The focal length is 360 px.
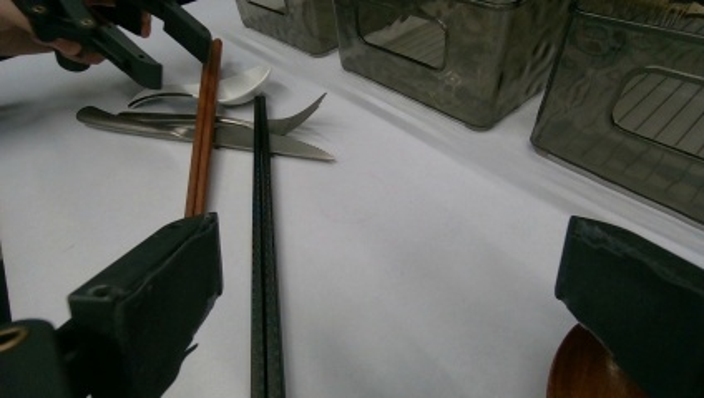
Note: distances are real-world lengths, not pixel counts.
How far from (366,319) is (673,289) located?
0.364 ft

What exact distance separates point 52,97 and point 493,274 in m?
0.418

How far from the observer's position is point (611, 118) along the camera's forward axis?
0.169 m

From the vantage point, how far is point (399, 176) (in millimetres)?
212

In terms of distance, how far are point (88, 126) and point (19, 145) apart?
2.16 inches

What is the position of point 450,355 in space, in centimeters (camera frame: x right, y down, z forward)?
(3.8, 6.1, 14.0)

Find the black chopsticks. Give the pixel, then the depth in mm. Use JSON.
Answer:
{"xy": [264, 249], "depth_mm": 181}

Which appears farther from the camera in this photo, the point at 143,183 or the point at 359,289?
the point at 143,183

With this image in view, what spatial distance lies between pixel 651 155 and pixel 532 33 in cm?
9.1

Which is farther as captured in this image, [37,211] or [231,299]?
[37,211]

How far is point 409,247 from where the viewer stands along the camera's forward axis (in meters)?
0.177

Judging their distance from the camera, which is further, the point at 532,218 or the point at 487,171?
the point at 487,171

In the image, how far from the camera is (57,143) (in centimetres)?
28.5

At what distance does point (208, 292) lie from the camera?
80 millimetres

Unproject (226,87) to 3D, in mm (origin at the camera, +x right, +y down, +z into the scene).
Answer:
(-100, -90, 288)

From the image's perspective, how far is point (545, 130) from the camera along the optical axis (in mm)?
200

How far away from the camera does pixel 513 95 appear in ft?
0.750

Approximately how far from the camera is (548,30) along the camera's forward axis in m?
0.214
